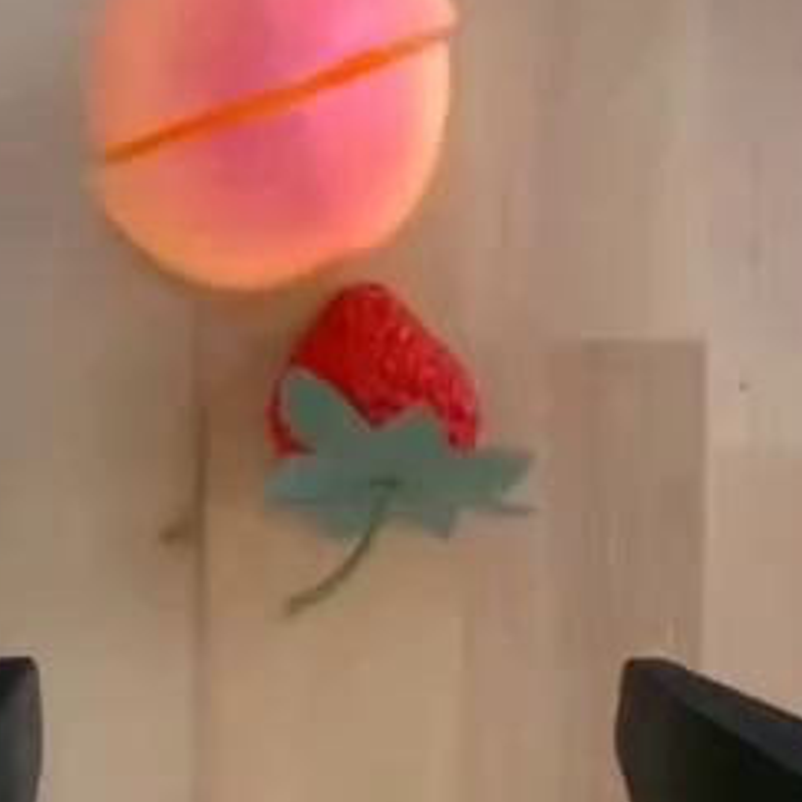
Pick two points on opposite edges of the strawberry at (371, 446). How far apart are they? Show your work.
Real span ≈ 3.7 cm
Endpoints: (313, 318), (405, 519)
Apparent span = √((405 − 313)² + (519 − 318)²) = 221 px
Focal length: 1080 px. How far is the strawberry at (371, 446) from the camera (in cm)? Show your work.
Distance = focal length × real span / apparent span = 1080 × 3.7 / 221 = 18.1 cm
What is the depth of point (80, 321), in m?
0.18
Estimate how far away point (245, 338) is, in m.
0.19
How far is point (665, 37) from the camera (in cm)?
18.4
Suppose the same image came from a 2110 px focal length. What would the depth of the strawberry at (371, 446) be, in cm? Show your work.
Distance = focal length × real span / apparent span = 2110 × 3.7 / 221 = 35.3 cm
